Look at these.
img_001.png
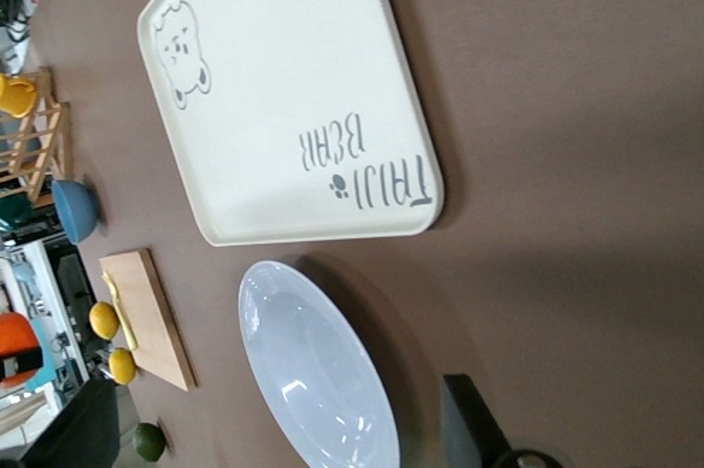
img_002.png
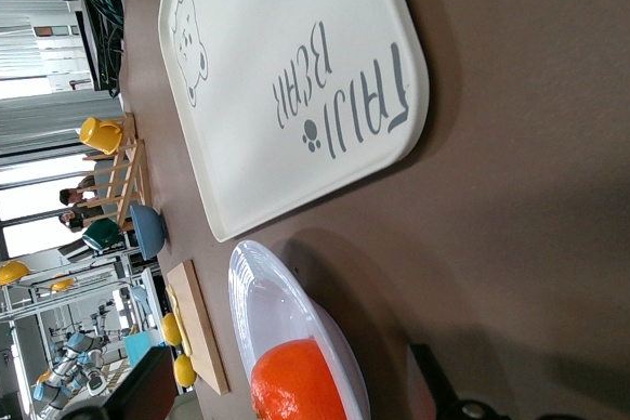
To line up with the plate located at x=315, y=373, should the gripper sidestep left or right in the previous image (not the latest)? right
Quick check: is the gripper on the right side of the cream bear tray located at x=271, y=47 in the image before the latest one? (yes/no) Yes
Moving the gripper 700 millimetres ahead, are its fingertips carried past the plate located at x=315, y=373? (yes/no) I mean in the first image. Yes
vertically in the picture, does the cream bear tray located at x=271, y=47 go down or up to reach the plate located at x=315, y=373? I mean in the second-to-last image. down
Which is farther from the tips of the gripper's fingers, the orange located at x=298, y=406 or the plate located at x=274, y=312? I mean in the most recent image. plate
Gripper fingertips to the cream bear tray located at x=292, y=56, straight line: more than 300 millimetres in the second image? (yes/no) No
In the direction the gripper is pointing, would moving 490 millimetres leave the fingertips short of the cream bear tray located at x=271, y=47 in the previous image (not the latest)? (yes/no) No
